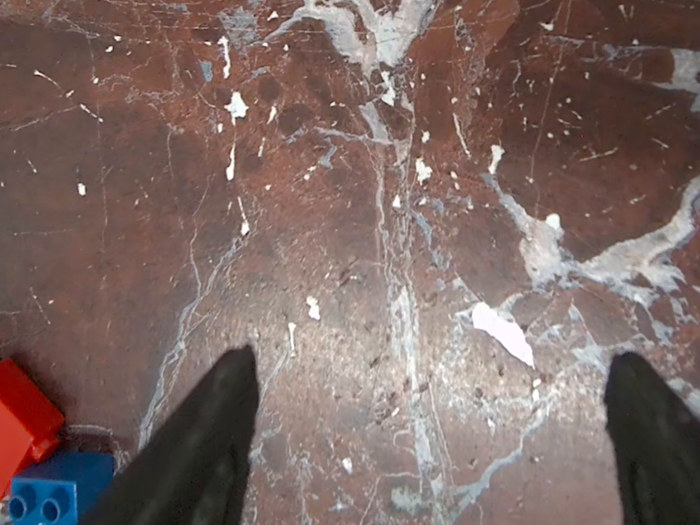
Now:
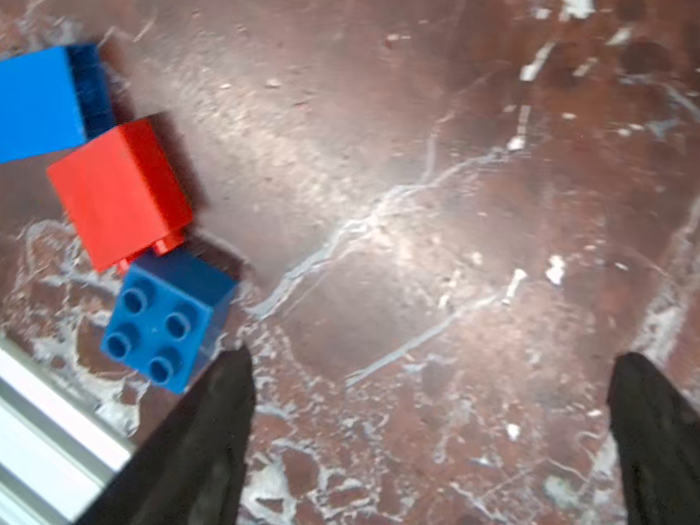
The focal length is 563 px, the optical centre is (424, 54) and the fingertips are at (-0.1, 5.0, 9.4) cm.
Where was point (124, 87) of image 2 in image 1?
out of view
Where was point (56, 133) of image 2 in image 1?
out of view
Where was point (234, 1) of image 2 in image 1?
[35, 236]
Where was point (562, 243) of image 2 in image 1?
[308, 284]
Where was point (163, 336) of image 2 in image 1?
out of view
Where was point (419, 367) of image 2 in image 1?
[259, 449]
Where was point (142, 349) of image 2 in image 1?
out of view
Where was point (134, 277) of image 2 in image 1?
[17, 487]
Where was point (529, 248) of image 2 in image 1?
[289, 302]
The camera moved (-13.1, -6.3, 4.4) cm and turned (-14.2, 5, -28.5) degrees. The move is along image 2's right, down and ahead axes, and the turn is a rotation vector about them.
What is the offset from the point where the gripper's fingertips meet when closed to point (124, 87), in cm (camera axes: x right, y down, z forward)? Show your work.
Same point in image 1: out of view, so can't triangulate
Estimated depth ≈ 20.1 cm
Right of the camera = (x - centre x) × depth / focal length = (124 - 424) × 20.1 / 563 = -10.7 cm
Down from the camera = (y - centre y) × depth / focal length = (87 - 54) × 20.1 / 563 = 1.2 cm
From the fingertips = (right, down, depth) - fingertips = (-10.7, 1.2, 20.1) - (-0.1, 5.0, 9.4) = (-10.6, -3.8, 10.7) cm
Between the fingers? no
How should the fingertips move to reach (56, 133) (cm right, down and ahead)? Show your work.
Same point in image 1: out of view, so can't triangulate
Estimated depth ≈ 18.9 cm
Right of the camera ≈ -12.4 cm
Down from the camera ≈ 2.5 cm
From the fingertips = (right, down, depth) - fingertips = (-12.4, 2.5, 18.9) - (-0.1, 5.0, 9.4) = (-12.3, -2.5, 9.5) cm
Between the fingers? no
